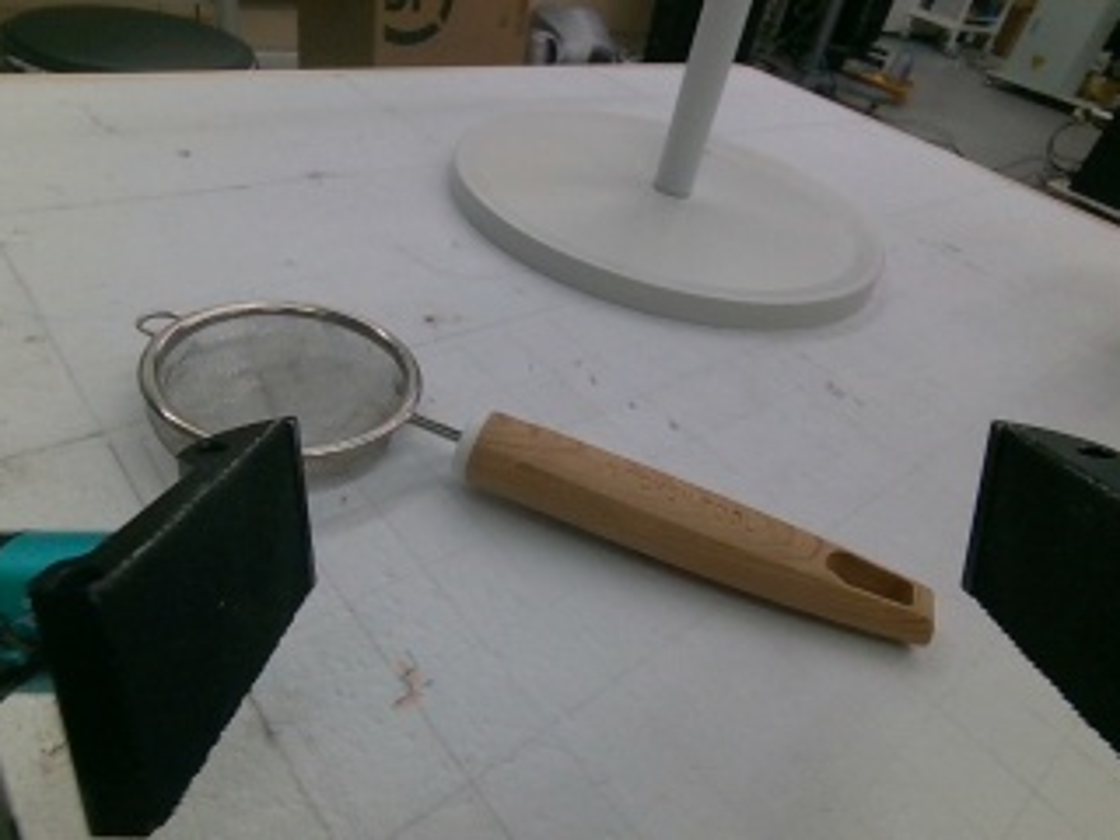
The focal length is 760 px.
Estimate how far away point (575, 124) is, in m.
0.420
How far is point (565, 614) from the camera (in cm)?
17.8
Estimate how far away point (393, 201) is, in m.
0.329
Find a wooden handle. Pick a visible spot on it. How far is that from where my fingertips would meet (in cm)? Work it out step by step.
Where the fingertips would meet: pixel (628, 470), depth ≈ 11.4 cm
Wooden handle: pixel (663, 516), depth ≈ 18.7 cm
Forward = object depth - fingertip depth = 18.7 - 11.4 = 7.3 cm
Right of the fingertips ≈ 1.5 cm
Down from the fingertips ≈ 1.6 cm
Distance = √(forward² + right² + down²) = √(7.3² + 1.5² + 1.6²) = 7.6 cm
